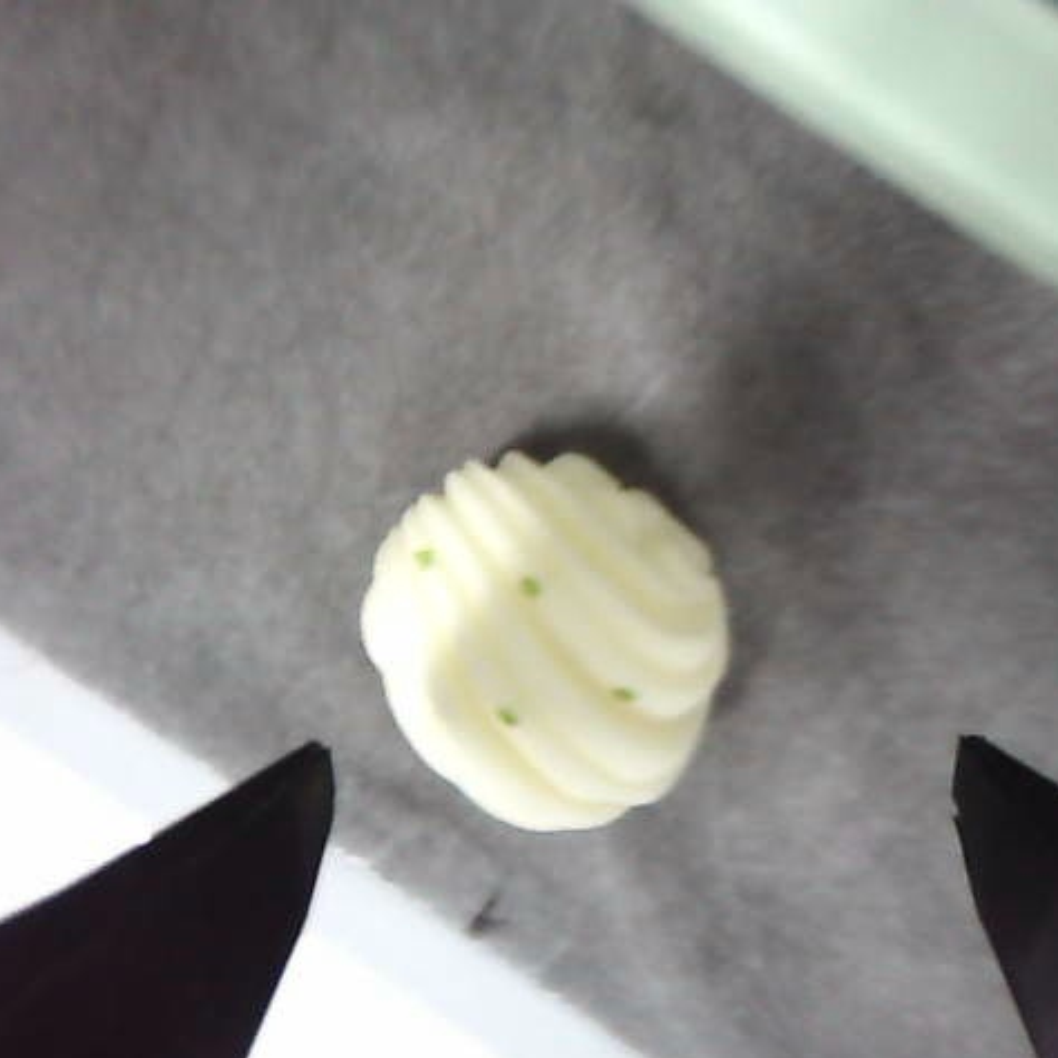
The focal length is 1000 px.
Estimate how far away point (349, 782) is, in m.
0.180
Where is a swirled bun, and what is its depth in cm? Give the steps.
Pixel: (550, 643)
Edge pixels: (401, 518), (693, 754)
Apparent size = √((693 - 401)² + (754 - 518)²) = 375 px
Actual size ≈ 5.5 cm
Distance from the camera = focal length · actual size / apparent size = 1000 · 5.5 / 375 = 14.7 cm
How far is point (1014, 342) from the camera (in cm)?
14.8
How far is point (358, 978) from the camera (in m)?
0.189
